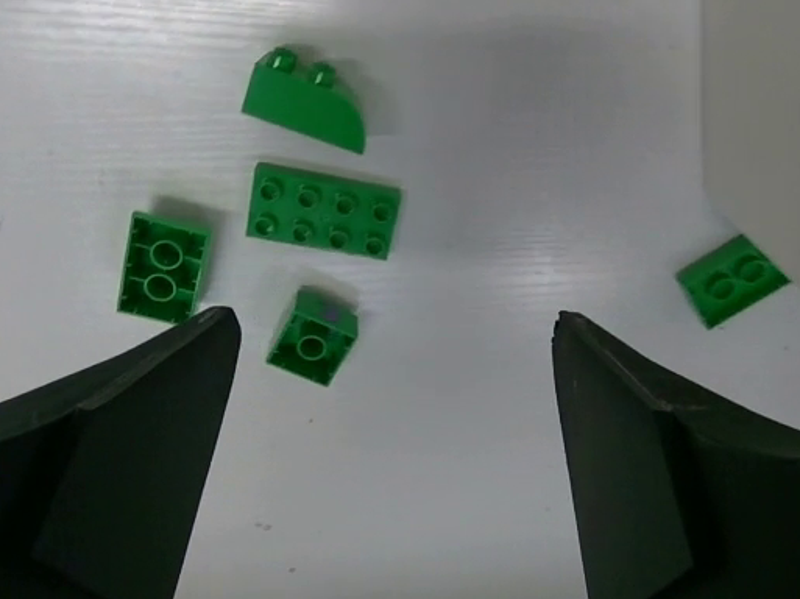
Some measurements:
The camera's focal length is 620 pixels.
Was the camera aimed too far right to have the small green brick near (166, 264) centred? Yes.
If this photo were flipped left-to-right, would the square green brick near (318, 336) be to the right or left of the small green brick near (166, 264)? Left.
